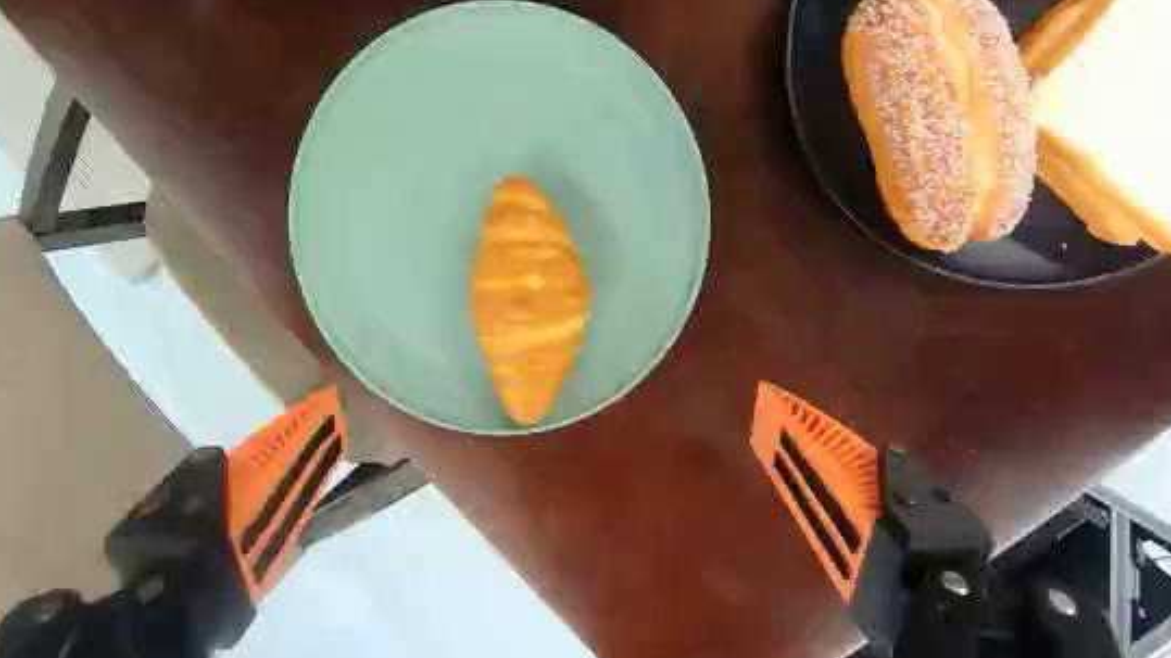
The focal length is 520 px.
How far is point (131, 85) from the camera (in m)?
0.350
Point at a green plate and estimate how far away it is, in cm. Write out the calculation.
Pixel: (476, 92)
Opposite edges: (499, 1), (499, 433)
Apparent size = 433 - 1 = 432 px
Actual size ≈ 25.9 cm
Depth = focal length * actual size / apparent size = 520 * 25.9 / 432 = 31.2 cm
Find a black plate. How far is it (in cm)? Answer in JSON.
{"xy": [1052, 252], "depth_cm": 28.3}
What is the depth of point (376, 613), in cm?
124.2
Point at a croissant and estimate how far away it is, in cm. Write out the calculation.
Pixel: (531, 292)
Opposite edges: (529, 181), (529, 422)
Apparent size = 422 - 181 = 241 px
Actual size ≈ 14.2 cm
Depth = focal length * actual size / apparent size = 520 * 14.2 / 241 = 30.6 cm
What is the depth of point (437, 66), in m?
0.310
